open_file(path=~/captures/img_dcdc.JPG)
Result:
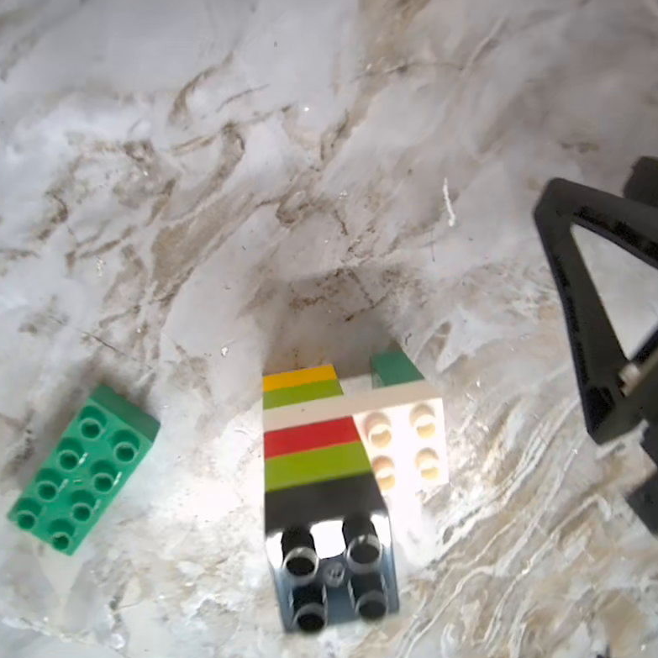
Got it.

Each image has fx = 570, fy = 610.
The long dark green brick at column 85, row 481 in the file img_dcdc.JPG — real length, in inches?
2.7
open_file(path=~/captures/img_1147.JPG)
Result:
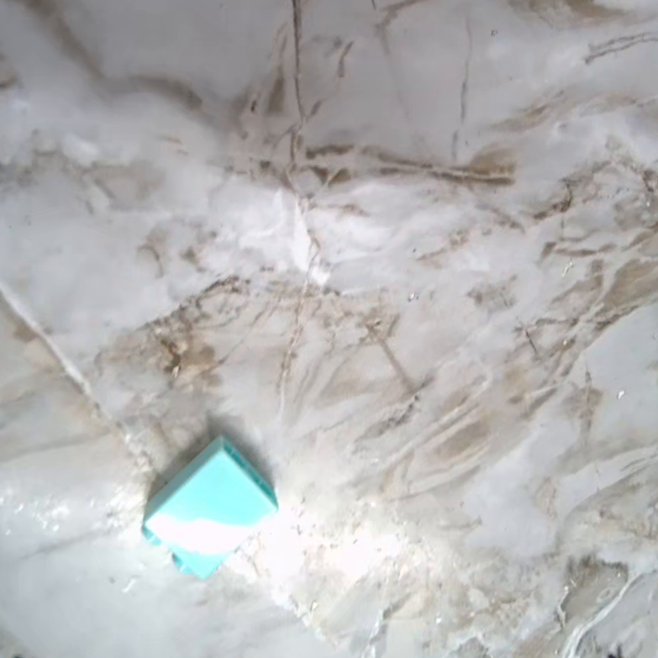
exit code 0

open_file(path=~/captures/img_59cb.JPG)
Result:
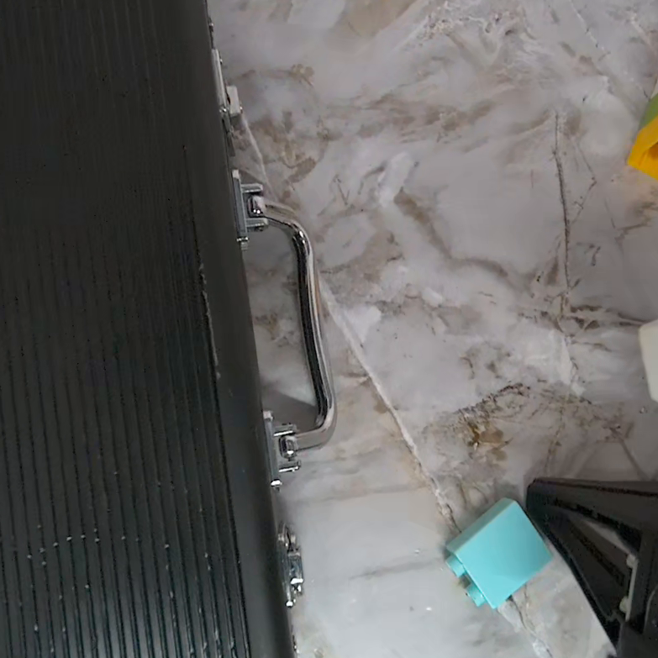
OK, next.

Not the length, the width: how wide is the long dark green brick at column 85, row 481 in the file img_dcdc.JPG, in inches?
1.2
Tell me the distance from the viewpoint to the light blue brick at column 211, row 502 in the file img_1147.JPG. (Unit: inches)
8.0
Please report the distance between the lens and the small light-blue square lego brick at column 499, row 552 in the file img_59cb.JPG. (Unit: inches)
10.7
